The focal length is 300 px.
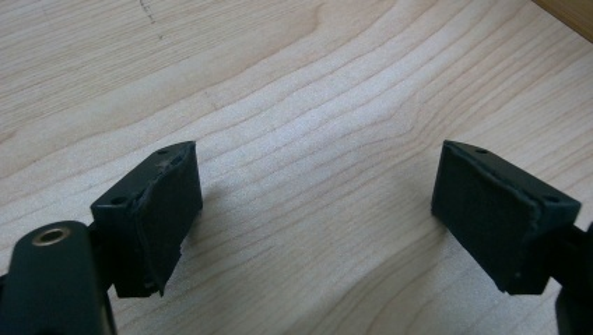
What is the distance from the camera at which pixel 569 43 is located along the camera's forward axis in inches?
5.23

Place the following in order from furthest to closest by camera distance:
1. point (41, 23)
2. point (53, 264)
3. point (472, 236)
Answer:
point (41, 23)
point (472, 236)
point (53, 264)

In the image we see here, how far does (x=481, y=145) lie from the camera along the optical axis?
0.110m

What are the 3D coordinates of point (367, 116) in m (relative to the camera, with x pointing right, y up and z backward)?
(0.027, 0.019, -0.115)

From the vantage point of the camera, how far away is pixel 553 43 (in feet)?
0.435

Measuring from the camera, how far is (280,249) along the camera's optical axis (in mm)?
94

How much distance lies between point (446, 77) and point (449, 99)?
0.011 metres

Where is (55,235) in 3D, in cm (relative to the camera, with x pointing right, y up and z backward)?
(-4.9, -1.4, -6.1)

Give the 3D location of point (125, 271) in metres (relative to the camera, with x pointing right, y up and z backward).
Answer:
(-0.036, -0.023, -0.065)

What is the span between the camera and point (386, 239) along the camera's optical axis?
96mm

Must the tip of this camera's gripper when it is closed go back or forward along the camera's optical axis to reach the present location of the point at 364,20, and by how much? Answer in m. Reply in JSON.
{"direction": "forward", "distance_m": 0.025}

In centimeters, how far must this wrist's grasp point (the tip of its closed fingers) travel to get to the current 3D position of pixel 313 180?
1.0

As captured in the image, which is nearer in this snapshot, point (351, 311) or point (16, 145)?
point (351, 311)

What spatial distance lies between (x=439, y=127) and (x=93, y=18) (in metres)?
0.156

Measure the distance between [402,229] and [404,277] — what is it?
0.048 feet

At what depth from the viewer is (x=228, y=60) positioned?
12.6 cm

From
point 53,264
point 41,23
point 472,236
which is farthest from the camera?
point 41,23

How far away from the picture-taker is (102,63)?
12.4 cm

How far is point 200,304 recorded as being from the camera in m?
0.087

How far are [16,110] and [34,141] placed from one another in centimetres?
1.8

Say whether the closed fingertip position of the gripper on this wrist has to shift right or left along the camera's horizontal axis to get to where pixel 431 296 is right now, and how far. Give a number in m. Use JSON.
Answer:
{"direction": "right", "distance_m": 0.029}

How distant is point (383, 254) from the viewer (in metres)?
0.094

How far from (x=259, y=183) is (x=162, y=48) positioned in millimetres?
76

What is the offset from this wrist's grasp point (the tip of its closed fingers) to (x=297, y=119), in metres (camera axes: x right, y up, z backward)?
(-0.010, 0.025, -0.002)

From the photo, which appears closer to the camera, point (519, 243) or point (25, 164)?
point (519, 243)

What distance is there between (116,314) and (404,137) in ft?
0.357

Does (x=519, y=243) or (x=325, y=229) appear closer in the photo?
(x=519, y=243)
